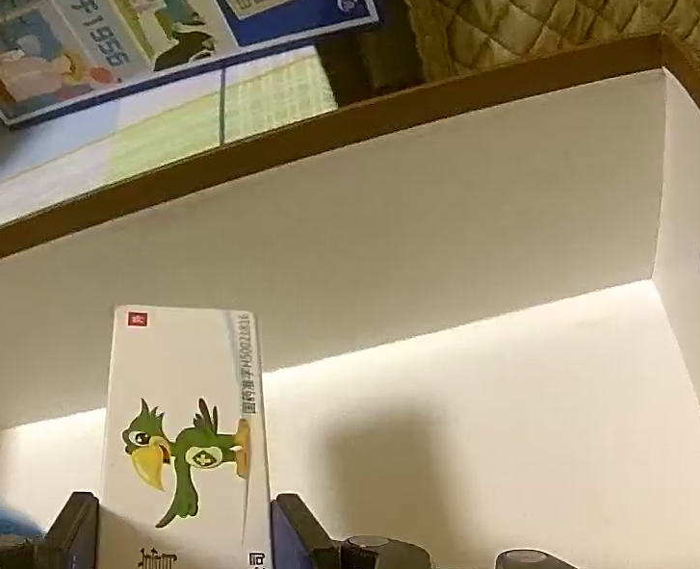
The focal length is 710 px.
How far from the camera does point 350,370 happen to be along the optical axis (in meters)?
0.286

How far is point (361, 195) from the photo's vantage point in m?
0.223

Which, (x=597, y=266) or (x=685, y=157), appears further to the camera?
(x=597, y=266)

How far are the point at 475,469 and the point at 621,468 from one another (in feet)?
0.176

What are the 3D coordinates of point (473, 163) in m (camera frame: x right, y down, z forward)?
(0.039, -0.037, 0.218)

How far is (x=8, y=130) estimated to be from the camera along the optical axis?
476mm

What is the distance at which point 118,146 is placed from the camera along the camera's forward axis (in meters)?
0.423

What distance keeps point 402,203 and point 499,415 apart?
0.088 meters

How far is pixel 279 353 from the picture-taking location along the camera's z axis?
11.15 inches

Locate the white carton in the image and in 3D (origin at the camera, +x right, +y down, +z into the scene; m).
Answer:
(187, 443), at (-0.032, 0.032, 0.138)

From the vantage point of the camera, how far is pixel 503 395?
26.5cm

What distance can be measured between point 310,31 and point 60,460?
285mm

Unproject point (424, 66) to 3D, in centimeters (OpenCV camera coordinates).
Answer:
(5.6, -15.1, 48.9)

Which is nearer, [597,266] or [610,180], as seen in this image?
[610,180]

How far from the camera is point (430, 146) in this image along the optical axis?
0.210 metres

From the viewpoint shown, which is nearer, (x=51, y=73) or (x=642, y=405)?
(x=642, y=405)

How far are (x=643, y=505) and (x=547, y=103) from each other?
13.5cm

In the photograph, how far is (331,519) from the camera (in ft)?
0.827
